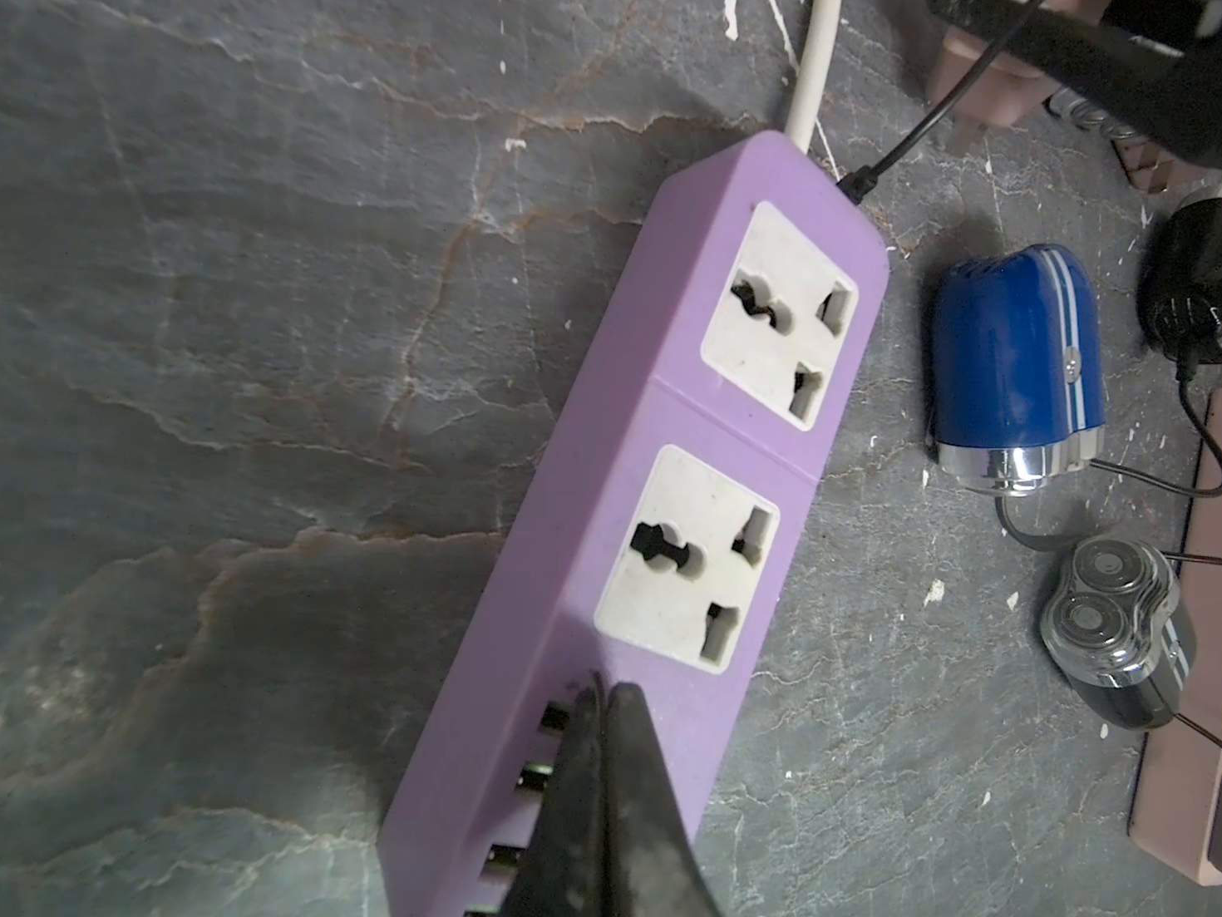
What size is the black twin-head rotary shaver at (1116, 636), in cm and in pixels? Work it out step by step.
Actual size ≈ 6.5 cm
Edges: (1096, 710), (1142, 542)
Apparent size = sqrt((1142 - 1096)^2 + (710 - 542)^2) = 174 px
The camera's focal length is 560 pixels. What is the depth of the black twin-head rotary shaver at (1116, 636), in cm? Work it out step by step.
Distance = focal length * actual size / apparent size = 560 * 6.5 / 174 = 20.9 cm
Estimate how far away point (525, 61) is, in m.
0.119
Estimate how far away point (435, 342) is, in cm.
11.3
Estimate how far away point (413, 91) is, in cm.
10.9
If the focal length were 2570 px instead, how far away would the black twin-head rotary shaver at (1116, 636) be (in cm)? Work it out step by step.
Distance = focal length * actual size / apparent size = 2570 * 6.5 / 174 = 96.0 cm
